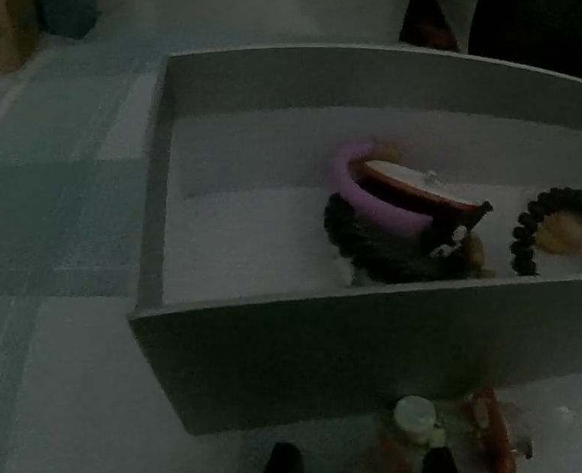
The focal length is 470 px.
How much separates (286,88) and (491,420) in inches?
4.68

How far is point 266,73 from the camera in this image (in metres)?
0.14

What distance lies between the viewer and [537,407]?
0.411ft

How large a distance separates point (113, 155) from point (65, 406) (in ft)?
0.36

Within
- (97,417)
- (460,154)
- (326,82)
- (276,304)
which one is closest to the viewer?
(276,304)

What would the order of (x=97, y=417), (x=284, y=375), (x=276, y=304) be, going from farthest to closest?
(x=97, y=417) > (x=284, y=375) > (x=276, y=304)

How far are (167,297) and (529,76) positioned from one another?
0.15 meters

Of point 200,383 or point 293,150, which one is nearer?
point 200,383

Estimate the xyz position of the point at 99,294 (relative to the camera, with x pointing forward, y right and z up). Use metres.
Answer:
(0.147, -0.064, -0.016)

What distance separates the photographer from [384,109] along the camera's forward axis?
15.9 cm

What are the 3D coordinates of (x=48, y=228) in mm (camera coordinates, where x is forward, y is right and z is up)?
(164, -94, 8)

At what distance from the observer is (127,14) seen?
4.064ft

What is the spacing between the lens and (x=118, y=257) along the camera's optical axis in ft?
0.51

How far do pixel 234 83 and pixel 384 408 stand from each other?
0.11 m

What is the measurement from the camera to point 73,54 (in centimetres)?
25.6

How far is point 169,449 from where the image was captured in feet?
0.38

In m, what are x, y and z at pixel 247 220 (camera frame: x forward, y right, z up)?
(0.167, -0.015, 0.006)

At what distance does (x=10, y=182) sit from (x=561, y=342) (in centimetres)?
21.7

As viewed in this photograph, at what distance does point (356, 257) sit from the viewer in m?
0.13

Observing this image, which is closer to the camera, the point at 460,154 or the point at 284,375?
the point at 284,375

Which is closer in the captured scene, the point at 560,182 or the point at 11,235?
the point at 11,235

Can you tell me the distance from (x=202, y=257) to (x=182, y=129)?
0.143 ft

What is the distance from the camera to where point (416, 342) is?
3.71 inches
